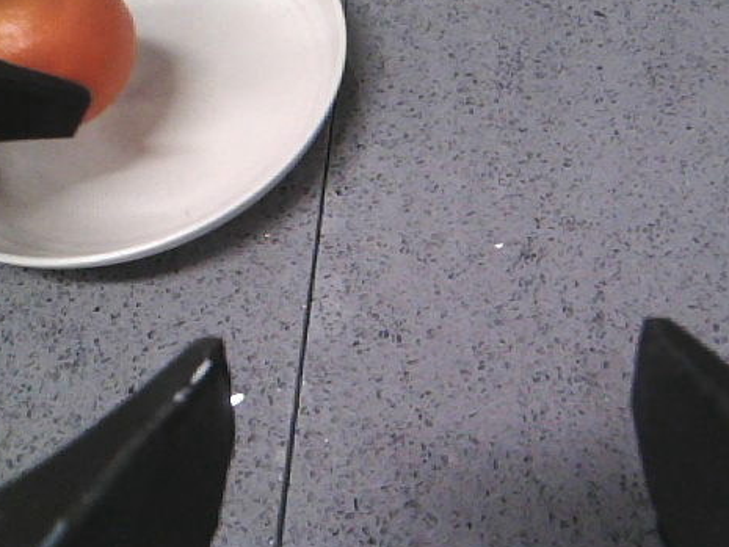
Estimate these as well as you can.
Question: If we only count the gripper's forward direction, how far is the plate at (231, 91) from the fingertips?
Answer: about 24.4 centimetres

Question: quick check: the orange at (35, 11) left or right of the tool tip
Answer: left

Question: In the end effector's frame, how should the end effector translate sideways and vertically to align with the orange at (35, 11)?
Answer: left by 14.5 centimetres, up by 2.8 centimetres

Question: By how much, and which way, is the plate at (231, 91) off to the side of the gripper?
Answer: left by 9.0 centimetres

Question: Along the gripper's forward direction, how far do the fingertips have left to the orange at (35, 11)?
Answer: about 19.0 centimetres

